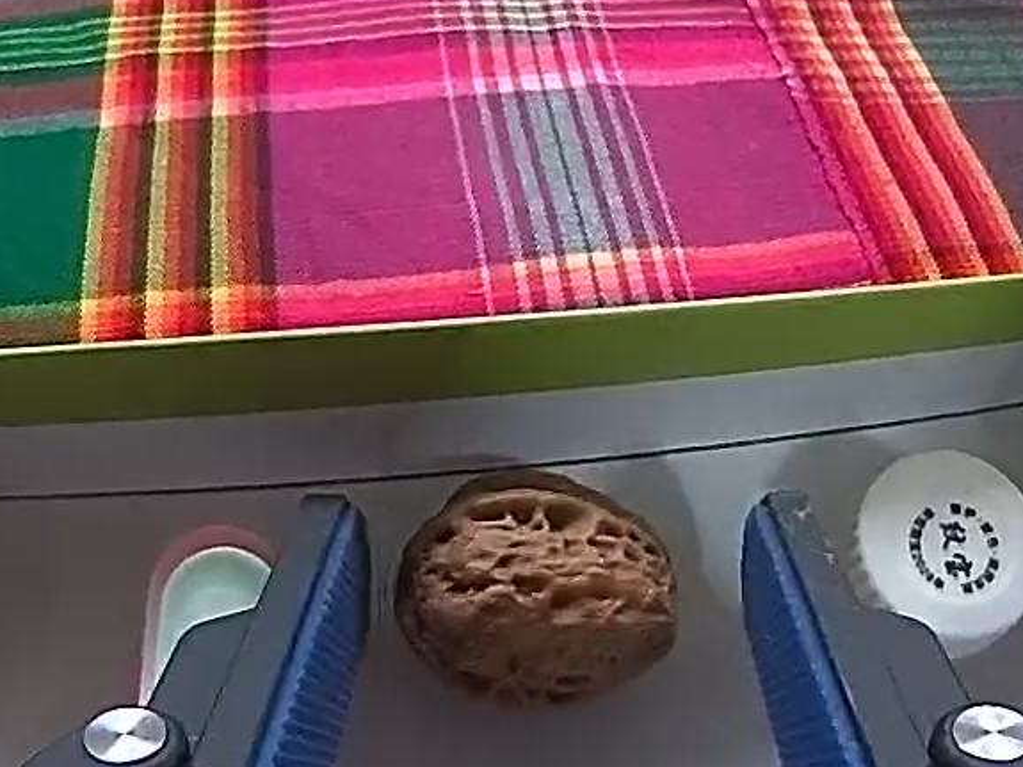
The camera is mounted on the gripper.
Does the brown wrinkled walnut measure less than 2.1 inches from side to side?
yes
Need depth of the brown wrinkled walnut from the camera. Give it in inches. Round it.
4
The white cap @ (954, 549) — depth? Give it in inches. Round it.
5
